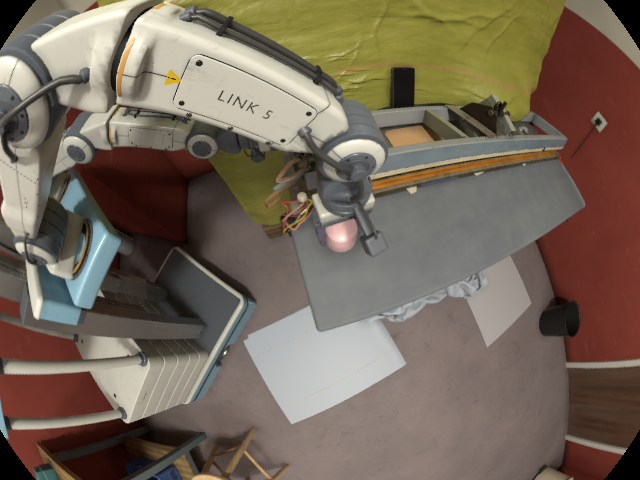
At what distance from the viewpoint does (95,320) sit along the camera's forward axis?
0.336 meters

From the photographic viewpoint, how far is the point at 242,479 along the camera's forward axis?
0.738 meters

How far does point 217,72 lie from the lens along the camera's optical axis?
0.094 m

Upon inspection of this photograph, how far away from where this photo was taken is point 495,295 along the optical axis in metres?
1.066

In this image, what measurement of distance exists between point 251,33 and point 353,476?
1.624 meters

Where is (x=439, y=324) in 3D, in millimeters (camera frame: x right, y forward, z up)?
(655, 1048, -463)

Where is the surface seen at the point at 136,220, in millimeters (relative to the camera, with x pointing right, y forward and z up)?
(-1084, 1010, 115)

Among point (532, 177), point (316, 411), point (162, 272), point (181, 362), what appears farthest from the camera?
point (162, 272)

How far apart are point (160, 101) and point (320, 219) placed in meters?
0.234

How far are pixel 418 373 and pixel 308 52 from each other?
1391 millimetres

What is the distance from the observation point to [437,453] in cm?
74.8

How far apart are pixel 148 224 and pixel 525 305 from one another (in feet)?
8.016

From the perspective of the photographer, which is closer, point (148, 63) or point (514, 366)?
point (148, 63)

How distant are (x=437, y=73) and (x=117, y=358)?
1.255m

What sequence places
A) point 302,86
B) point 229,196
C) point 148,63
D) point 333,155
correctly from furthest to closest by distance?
1. point 229,196
2. point 333,155
3. point 302,86
4. point 148,63

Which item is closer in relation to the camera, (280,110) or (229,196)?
(280,110)

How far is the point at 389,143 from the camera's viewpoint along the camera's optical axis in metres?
0.536

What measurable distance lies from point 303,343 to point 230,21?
1.129m

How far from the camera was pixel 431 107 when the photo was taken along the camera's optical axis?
0.504m

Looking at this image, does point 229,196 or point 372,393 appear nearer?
point 372,393

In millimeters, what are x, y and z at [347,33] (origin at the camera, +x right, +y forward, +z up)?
(65, 366, 485)

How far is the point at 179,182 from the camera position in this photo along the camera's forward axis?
1.345 meters

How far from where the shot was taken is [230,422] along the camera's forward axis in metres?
0.903
